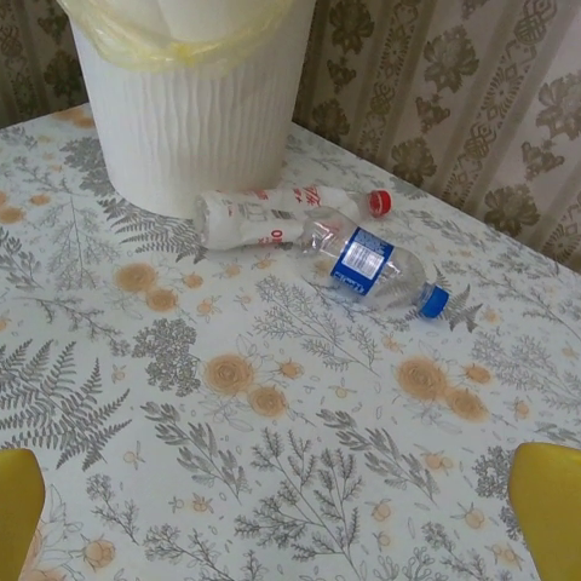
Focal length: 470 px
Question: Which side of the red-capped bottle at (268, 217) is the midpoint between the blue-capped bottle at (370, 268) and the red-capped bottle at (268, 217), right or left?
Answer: Right.

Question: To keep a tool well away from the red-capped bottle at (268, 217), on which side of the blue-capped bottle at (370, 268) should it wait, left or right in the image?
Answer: Right.

